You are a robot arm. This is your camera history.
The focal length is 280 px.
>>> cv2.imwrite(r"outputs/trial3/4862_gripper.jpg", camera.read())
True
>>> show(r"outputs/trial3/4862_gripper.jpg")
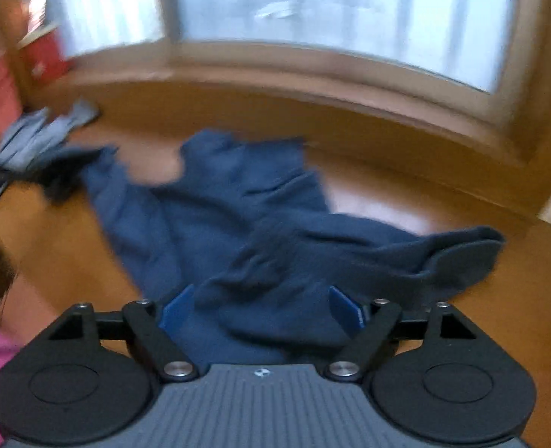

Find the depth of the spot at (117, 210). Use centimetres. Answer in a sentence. The z-distance from the camera to the spot at (117, 210) is 33.5 centimeters.
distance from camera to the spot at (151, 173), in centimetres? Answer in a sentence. As far as I can tell, the spot at (151, 173) is 40.6 centimeters from the camera.
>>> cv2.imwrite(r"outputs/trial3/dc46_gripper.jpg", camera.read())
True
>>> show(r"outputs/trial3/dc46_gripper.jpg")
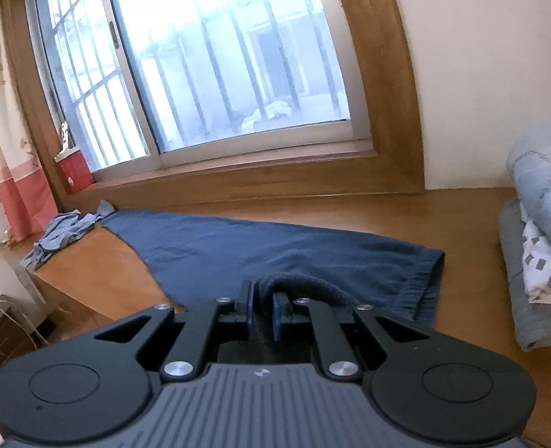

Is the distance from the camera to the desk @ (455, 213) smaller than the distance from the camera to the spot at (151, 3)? yes
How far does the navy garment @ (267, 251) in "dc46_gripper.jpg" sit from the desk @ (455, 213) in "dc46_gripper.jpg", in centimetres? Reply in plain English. Straight-line distance, the desk @ (455, 213) in "dc46_gripper.jpg" to the navy garment @ (267, 251) in "dc46_gripper.jpg": 33.0 centimeters.
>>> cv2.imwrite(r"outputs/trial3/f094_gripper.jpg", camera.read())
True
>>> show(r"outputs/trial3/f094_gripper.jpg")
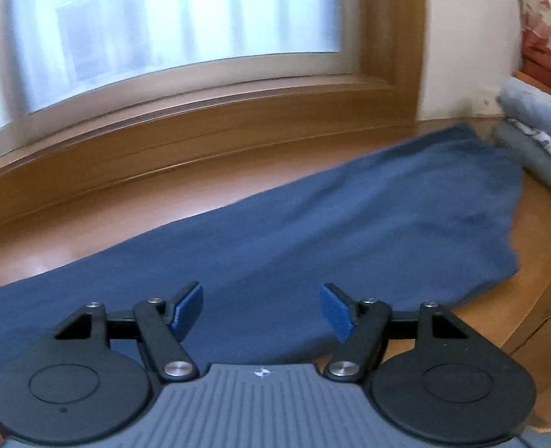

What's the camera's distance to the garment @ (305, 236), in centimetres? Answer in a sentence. The distance between the camera and the garment @ (305, 236) comes out to 27.4 centimeters.
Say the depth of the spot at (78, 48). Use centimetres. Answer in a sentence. From the viewpoint of this photo, the spot at (78, 48) is 34.7 centimeters away.
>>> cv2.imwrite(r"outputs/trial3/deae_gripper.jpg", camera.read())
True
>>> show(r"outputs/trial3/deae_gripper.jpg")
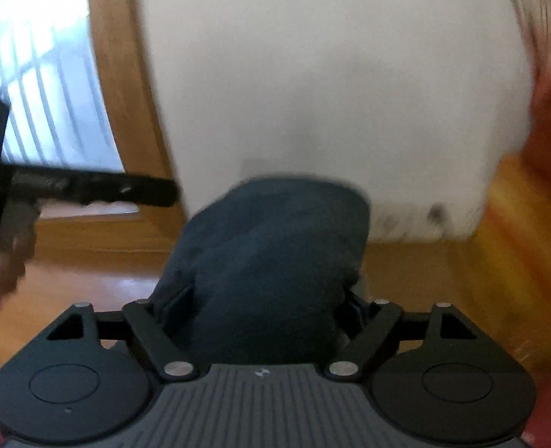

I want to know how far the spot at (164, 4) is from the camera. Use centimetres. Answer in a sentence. The camera sees the spot at (164, 4) at a depth of 28.5 centimeters.
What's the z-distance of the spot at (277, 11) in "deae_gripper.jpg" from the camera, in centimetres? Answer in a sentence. The distance between the lens and the spot at (277, 11) in "deae_gripper.jpg" is 28.8 centimeters.
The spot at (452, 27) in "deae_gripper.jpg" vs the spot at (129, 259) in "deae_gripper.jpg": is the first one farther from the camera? no
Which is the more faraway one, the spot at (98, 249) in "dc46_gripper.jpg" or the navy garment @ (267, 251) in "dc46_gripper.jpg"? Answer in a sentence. Of the spot at (98, 249) in "dc46_gripper.jpg" and the navy garment @ (267, 251) in "dc46_gripper.jpg", the one sitting further away is the spot at (98, 249) in "dc46_gripper.jpg".
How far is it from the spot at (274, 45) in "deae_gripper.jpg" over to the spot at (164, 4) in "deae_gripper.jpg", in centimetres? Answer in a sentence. As the crow flies, the spot at (274, 45) in "deae_gripper.jpg" to the spot at (164, 4) in "deae_gripper.jpg" is 18.4 centimeters.
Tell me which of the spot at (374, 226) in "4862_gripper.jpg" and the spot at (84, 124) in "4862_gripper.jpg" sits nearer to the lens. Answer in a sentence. Comparing how far the spot at (374, 226) in "4862_gripper.jpg" and the spot at (84, 124) in "4862_gripper.jpg" are from the camera, the nearer is the spot at (374, 226) in "4862_gripper.jpg".
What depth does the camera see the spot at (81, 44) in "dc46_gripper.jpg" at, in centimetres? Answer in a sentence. The spot at (81, 44) in "dc46_gripper.jpg" lies at roughly 74.9 centimeters from the camera.
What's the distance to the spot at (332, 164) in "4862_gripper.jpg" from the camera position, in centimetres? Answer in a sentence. As far as I can tell, the spot at (332, 164) in "4862_gripper.jpg" is 41.6 centimeters from the camera.
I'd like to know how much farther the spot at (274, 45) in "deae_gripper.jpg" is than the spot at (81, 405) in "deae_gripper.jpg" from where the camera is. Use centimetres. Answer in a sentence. Relative to the spot at (81, 405) in "deae_gripper.jpg", the spot at (274, 45) in "deae_gripper.jpg" is further back by 28.5 centimeters.
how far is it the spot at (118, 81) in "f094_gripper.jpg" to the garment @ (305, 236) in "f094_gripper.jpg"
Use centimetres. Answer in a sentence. As the crow flies, the spot at (118, 81) in "f094_gripper.jpg" to the garment @ (305, 236) in "f094_gripper.jpg" is 46.1 centimeters.
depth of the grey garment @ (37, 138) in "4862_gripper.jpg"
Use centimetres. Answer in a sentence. From where the picture was taken, the grey garment @ (37, 138) in "4862_gripper.jpg" is about 48.2 centimeters away.
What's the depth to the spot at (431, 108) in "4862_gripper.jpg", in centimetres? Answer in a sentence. The camera sees the spot at (431, 108) in "4862_gripper.jpg" at a depth of 37.8 centimeters.
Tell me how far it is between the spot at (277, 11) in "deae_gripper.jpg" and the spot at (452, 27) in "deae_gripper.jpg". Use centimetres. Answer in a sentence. The spot at (452, 27) in "deae_gripper.jpg" lies at a distance from the spot at (277, 11) in "deae_gripper.jpg" of about 25.3 centimeters.
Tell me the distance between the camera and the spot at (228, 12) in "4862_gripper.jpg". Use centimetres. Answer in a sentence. Looking through the camera, the spot at (228, 12) in "4862_gripper.jpg" is about 43.9 centimeters away.
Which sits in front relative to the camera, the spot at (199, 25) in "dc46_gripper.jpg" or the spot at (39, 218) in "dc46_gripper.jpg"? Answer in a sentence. Between the spot at (199, 25) in "dc46_gripper.jpg" and the spot at (39, 218) in "dc46_gripper.jpg", the one more in the foreground is the spot at (199, 25) in "dc46_gripper.jpg".
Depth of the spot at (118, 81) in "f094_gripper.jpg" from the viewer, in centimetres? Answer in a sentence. The range from the camera to the spot at (118, 81) in "f094_gripper.jpg" is 41.6 centimeters.
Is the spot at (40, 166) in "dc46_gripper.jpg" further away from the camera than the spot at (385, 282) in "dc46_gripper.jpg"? yes
